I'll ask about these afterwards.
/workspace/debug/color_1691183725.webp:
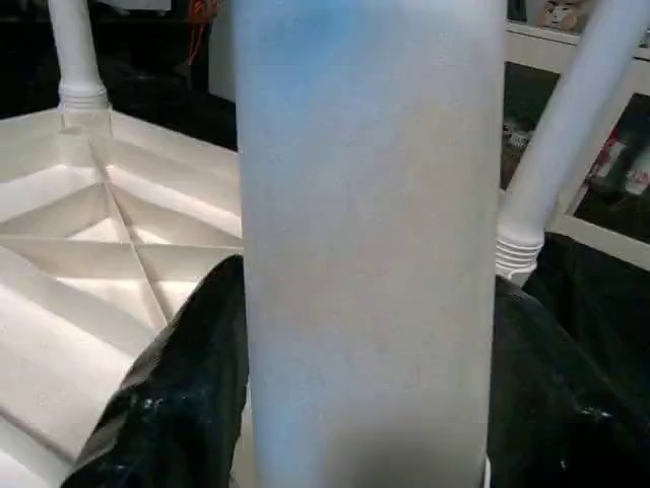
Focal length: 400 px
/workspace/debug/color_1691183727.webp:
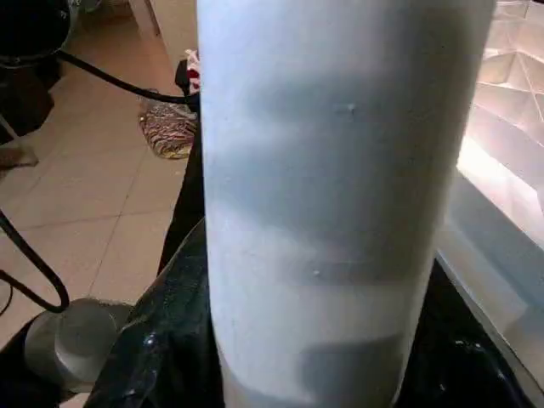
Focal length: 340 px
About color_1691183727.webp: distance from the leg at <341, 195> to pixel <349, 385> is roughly 3.8 cm
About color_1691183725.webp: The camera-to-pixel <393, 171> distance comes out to 6.4 cm.
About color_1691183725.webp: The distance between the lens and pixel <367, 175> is 6.4 cm.
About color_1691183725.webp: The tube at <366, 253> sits 6.6 cm from the camera.
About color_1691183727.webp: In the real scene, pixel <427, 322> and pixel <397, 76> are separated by 4.6 cm, point to point.
